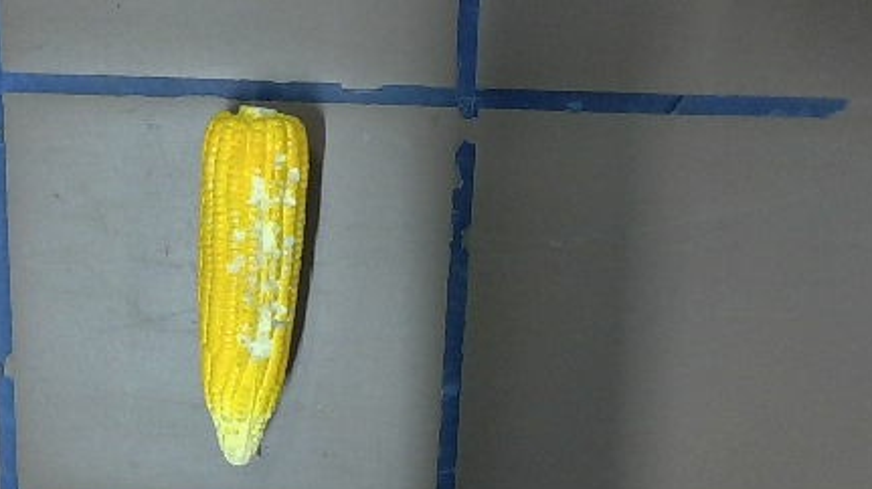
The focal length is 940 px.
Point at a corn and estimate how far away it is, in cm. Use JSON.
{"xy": [255, 150], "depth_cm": 43.1}
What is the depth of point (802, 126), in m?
0.462
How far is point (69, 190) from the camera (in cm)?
48.4
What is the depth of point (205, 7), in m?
0.462
